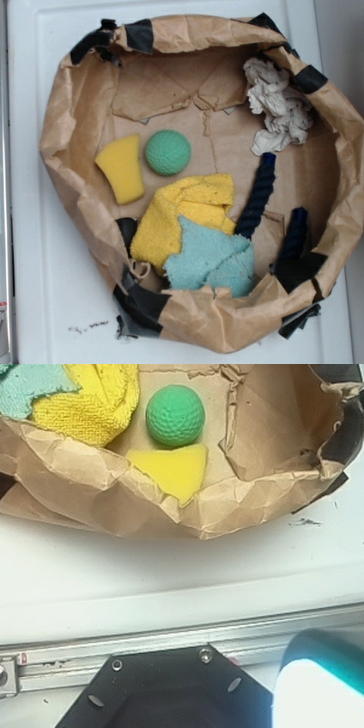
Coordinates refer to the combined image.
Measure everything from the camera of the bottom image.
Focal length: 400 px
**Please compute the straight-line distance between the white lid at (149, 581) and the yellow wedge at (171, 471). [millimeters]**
Roughly 77 mm in a straight line.

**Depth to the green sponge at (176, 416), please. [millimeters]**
I'd estimate 259 mm.

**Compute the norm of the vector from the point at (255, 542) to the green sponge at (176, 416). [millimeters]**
I'd say 103 mm.

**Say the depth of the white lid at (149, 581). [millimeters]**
Around 280 mm.

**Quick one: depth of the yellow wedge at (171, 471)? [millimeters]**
About 261 mm from the camera.

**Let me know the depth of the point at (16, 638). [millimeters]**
269 mm from the camera.

